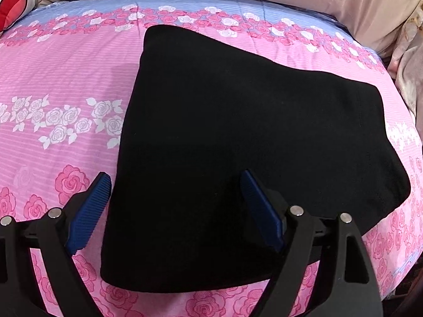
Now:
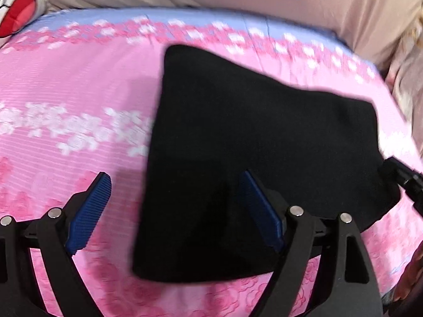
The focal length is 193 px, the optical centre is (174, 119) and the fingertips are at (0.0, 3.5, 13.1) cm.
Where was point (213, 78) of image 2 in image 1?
[197, 59]
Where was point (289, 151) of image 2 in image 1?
[286, 141]
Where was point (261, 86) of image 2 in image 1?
[254, 70]
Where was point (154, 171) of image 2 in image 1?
[129, 165]
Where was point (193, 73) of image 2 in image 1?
[174, 55]
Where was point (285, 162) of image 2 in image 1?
[281, 154]
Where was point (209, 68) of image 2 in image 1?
[193, 49]
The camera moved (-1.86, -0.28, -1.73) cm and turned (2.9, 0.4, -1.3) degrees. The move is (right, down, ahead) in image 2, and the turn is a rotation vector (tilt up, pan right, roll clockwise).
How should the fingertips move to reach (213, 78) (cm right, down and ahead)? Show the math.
Match in image 1: (197, 59)
Lens distortion: small
Corrected for the turn = (197, 59) rotated by (-2.9, -0.4, 1.3) degrees = (197, 70)
Disparity in x = 197 - 213 = -16 px
Pixels from centre = 197 - 174 = 23 px
Depth = (focal length * move right - pixels from centre * move ahead) / disparity = (193 * (-1.86) - 23 * (-1.73)) / (-16) = (-358.98 - (-39.79)) / (-16) = -319.19 / (-16) = 19.9 cm
Right of the camera = (x - centre x) * depth / focal length = (213 - 174) * 19.9 / 193 = 4.0 cm
Down from the camera = (y - centre y) * depth / focal length = (78 - 119) * 19.9 / 193 = -4.2 cm
From the fingertips = (right, down, depth) - fingertips = (4.0, -4.2, 19.9) - (0.0, 3.5, 13.1) = (4.0, -7.7, 6.8) cm
Between the fingers? no
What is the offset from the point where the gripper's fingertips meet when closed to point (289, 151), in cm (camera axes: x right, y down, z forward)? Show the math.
Match in image 1: (286, 141)
Lens distortion: too large to triangulate
Depth by eye ~ 15.6 cm
Right of the camera ~ 10.8 cm
Down from the camera ~ 3.1 cm
From the fingertips = (right, down, depth) - fingertips = (10.8, 3.1, 15.6) - (0.0, 3.5, 13.1) = (10.8, -0.4, 2.5) cm
Between the fingers? no
